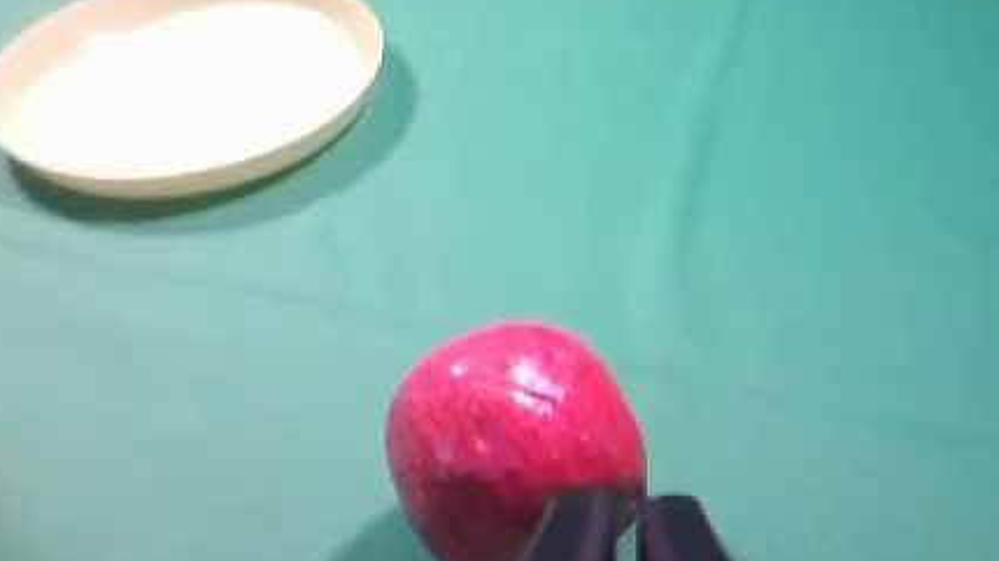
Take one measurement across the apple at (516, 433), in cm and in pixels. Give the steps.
Real size ≈ 7.1 cm
Edges: (408, 510), (608, 369)
Apparent size = sqrt((608 - 408)^2 + (510 - 369)^2) = 245 px
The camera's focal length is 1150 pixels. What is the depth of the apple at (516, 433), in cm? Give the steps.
Depth = focal length * real size / apparent size = 1150 * 7.1 / 245 = 33.3 cm
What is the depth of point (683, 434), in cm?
41.1
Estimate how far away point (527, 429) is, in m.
0.320
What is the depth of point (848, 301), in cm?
46.0
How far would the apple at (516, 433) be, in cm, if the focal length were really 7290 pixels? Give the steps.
Depth = focal length * real size / apparent size = 7290 * 7.1 / 245 = 211.3 cm
